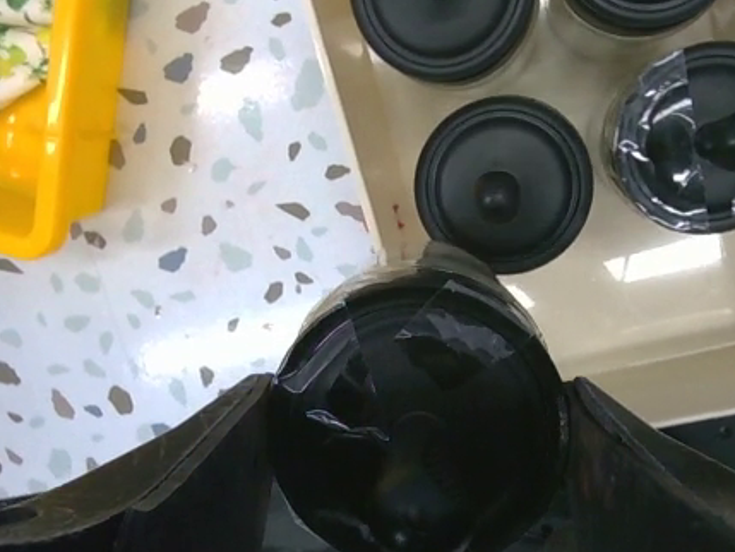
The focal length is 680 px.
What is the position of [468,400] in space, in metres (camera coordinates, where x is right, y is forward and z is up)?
(0.019, 0.125, -0.023)

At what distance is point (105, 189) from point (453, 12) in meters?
0.244

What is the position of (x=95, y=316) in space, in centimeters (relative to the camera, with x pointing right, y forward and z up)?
(-15.9, 40.8, -2.4)

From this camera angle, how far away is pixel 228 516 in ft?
0.357

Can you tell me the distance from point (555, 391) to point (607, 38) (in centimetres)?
16.1

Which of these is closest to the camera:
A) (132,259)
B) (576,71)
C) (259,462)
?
(259,462)

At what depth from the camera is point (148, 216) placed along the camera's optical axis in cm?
38.7

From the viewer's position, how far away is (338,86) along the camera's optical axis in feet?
0.908

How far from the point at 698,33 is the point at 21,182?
0.361 metres

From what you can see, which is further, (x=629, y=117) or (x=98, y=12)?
(x=98, y=12)

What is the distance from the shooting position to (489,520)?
124mm

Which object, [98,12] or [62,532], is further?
[98,12]

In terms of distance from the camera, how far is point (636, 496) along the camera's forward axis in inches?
3.57

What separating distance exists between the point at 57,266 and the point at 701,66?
35.4 centimetres

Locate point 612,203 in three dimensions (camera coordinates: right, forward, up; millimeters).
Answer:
(121, 324, 36)

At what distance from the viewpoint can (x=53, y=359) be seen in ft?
1.381

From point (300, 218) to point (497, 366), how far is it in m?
0.254

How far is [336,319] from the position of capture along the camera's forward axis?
0.426 feet

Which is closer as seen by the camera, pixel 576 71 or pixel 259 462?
pixel 259 462

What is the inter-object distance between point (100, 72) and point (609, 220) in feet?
0.858

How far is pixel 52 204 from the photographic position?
1.077ft

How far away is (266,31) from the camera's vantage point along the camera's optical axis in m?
0.351

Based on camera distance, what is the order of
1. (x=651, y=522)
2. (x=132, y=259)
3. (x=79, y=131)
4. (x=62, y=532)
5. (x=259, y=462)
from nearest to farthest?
(x=62, y=532) → (x=651, y=522) → (x=259, y=462) → (x=79, y=131) → (x=132, y=259)
